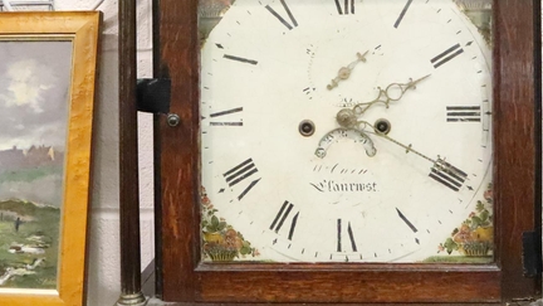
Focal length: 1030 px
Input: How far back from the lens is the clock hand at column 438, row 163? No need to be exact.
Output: 1.2 m.
